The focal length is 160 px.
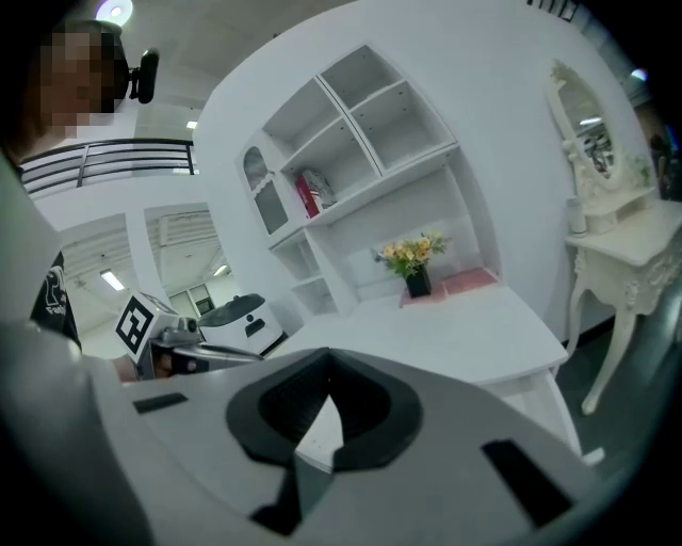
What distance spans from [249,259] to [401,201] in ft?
4.51

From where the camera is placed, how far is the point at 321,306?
42.55 inches

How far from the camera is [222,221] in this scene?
1534 millimetres

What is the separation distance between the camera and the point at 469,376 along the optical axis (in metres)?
0.24

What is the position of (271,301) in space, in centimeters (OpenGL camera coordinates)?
(-60.6, -27.8, -145.9)

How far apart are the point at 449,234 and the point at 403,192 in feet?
0.98

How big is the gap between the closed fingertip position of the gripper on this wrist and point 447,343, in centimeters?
42.7

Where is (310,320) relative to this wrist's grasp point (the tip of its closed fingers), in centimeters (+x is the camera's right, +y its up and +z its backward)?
(-14.6, -25.1, -87.5)

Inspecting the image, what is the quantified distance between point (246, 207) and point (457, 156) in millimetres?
1479

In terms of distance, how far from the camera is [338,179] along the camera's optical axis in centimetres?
83.3

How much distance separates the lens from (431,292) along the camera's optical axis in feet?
2.08

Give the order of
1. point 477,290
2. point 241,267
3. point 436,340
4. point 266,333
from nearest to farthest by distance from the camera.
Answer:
point 436,340 → point 477,290 → point 266,333 → point 241,267

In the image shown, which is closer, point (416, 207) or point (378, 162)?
point (378, 162)

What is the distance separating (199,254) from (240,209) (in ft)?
11.29

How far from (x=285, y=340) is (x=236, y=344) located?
0.43 metres

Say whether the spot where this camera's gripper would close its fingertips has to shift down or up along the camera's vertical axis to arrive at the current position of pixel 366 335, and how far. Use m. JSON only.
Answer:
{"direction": "down", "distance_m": 0.191}

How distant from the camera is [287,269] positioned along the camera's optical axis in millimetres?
953

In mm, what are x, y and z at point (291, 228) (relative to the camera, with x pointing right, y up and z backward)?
(-217, 216, -772)

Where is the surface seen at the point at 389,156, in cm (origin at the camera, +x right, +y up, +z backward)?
(27.1, 57.7, -67.8)

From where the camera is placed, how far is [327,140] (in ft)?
2.03

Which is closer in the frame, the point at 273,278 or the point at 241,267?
the point at 273,278

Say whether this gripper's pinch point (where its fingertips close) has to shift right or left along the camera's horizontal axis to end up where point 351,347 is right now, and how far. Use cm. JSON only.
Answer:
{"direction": "right", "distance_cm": 6.6}

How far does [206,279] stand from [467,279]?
6.85 meters

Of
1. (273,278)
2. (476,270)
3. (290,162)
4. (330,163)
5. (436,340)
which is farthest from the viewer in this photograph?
(273,278)

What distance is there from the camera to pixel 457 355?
31.0 centimetres

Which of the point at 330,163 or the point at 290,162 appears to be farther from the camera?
the point at 330,163

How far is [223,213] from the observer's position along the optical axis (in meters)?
1.49
